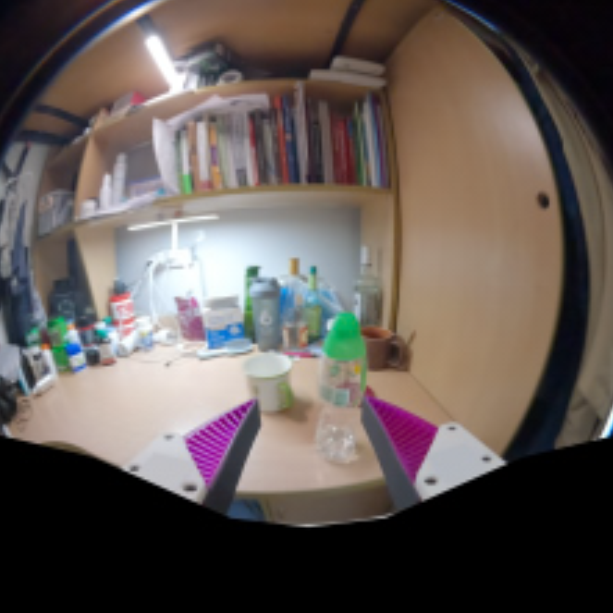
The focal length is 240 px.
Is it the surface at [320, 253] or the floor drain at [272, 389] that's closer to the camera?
not visible

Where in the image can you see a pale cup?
[270, 381]

